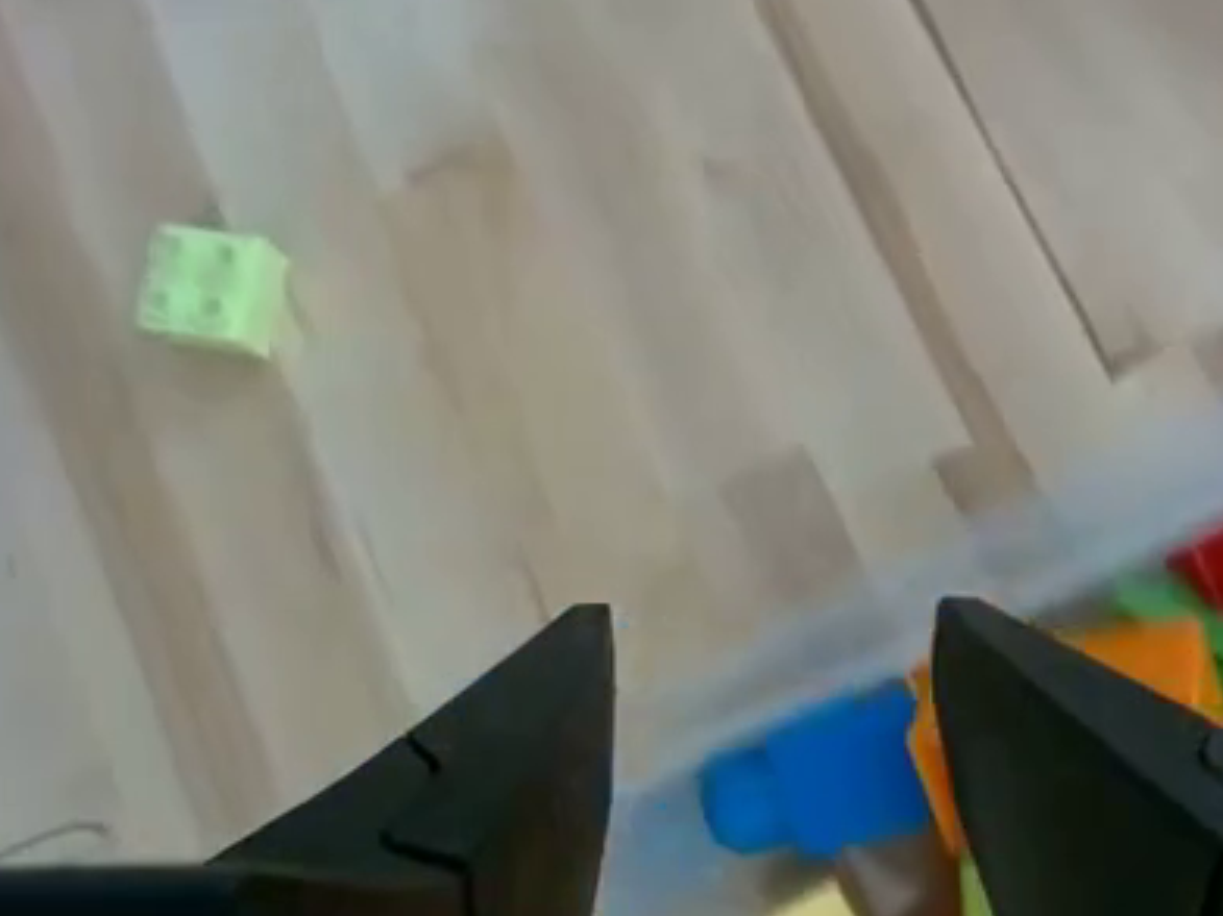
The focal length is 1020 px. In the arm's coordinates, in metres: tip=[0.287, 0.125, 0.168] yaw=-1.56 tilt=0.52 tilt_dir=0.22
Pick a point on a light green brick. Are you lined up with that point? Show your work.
Light green brick: pixel (214, 286)
Where the gripper would land: (813, 646)
Error right in the picture: about -0.168 m
Error up in the picture: about 0.101 m
Picture right, in the arm's axes = (cos(yaw), sin(yaw)) = (cos(-1.56), sin(-1.56)) = (0.011, -1.000)
Picture up, in the arm's axes = (-sin(yaw), cos(yaw)) = (1.000, 0.011)
Move = error right * picture right + error up * picture up = -0.168 * (0.011, -1.000) + 0.101 * (1.000, 0.011) = (0.099, 0.169) m
Target = tip + move = (0.287, 0.125) + (0.099, 0.169) = (0.386, 0.294) m
Distance to move = sqrt(0.099^2 + 0.169^2) = 0.196 m
Lined up (within 0.02 m)? 0.196 >= 0.02, so no
